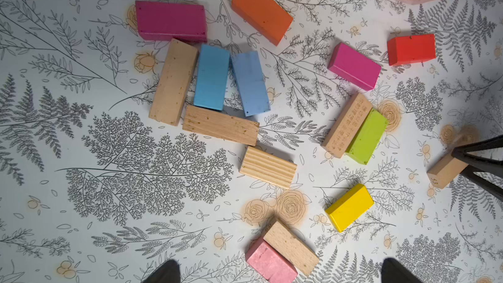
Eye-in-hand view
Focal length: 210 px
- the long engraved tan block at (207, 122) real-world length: 7.4 centimetres
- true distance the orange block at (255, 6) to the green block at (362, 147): 18.8 centimetres
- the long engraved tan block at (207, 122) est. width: 2.4 centimetres
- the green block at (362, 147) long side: 6.2 centimetres
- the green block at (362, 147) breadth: 3.0 centimetres
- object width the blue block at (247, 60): 2.7 centimetres
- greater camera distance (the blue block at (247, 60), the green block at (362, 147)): The green block
